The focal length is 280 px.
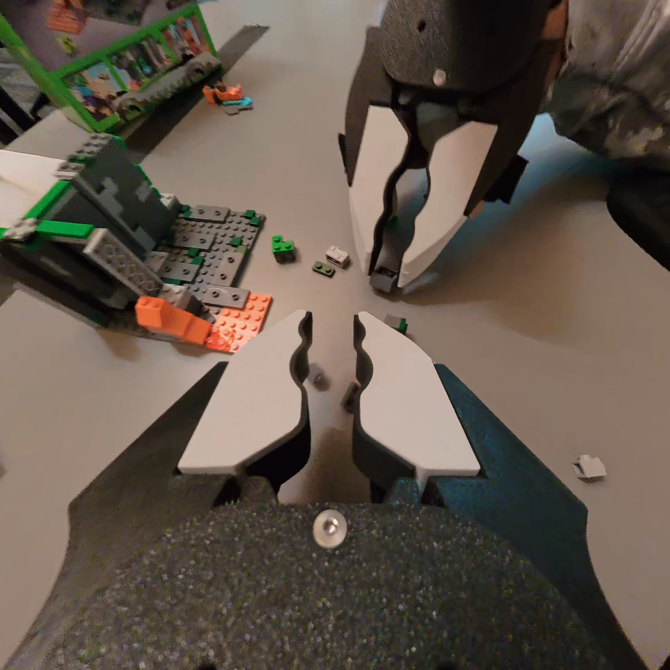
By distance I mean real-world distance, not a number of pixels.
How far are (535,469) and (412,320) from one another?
0.135 metres

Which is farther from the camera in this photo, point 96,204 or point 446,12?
point 96,204

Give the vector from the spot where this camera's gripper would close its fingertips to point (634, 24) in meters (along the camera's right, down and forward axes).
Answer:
(0.175, -0.171, 0.020)

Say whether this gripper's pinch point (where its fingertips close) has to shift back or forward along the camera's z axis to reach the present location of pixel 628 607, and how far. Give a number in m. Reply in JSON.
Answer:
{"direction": "back", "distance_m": 0.022}

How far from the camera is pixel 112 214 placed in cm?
19.7

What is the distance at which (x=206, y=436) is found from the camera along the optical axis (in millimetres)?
69

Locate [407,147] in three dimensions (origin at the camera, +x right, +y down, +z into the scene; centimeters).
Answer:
(4.0, -10.2, 15.3)

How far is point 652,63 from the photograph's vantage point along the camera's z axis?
175mm

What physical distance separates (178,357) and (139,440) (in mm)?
142

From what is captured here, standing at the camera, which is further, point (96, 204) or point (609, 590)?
point (96, 204)

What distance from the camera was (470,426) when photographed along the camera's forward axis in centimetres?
7.3

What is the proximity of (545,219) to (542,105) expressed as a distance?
0.076 m

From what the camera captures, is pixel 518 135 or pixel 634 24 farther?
pixel 634 24

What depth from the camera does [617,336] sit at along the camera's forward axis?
0.175 meters

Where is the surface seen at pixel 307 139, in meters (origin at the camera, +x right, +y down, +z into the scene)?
(-0.029, -0.205, 0.295)

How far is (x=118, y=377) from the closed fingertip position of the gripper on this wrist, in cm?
15.8

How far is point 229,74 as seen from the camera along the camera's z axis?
37.5cm

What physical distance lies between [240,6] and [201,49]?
24.2cm

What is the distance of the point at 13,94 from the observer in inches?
76.55

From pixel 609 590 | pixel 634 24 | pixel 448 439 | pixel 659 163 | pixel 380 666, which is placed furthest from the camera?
pixel 659 163

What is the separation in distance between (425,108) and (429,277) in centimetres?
10.0

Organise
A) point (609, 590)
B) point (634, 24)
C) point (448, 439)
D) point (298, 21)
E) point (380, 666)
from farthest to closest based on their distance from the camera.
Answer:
1. point (298, 21)
2. point (634, 24)
3. point (609, 590)
4. point (448, 439)
5. point (380, 666)

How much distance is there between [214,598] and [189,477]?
2.5 centimetres

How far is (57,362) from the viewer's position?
20.0 centimetres

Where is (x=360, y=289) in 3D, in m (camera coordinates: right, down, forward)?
(0.019, -0.034, 0.207)

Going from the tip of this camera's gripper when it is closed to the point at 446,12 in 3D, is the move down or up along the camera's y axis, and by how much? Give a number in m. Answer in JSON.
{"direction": "up", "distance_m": 0.136}

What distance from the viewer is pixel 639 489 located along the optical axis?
5.50 inches
